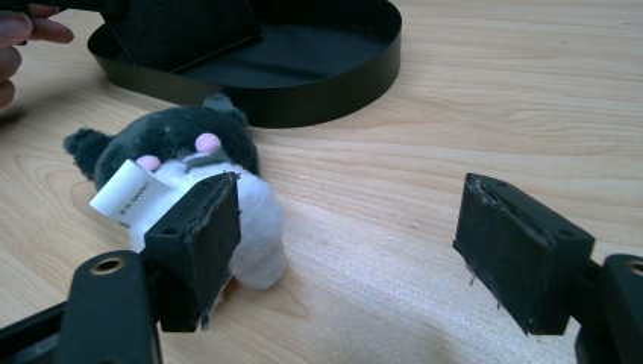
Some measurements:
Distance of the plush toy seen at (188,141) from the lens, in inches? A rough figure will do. 5 in.
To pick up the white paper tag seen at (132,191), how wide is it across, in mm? 18 mm.
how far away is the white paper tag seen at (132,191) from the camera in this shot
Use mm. 100 mm.
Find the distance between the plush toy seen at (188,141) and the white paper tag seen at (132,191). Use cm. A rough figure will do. 4 cm.
